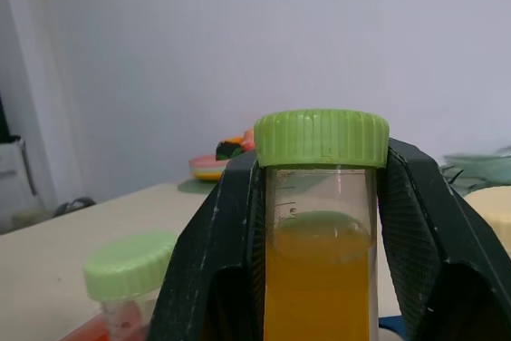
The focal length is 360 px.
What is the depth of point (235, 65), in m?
0.835
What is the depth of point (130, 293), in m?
0.132
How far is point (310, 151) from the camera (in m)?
0.077
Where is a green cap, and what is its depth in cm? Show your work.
Position in the image: (335, 137)
Opposite edges: (255, 137), (388, 137)
Span in the image = 388 - 255 = 133 px
Real span ≈ 3.1 cm
Distance from the camera = focal length × real span / span in the image = 360 × 3.1 / 133 = 8.4 cm
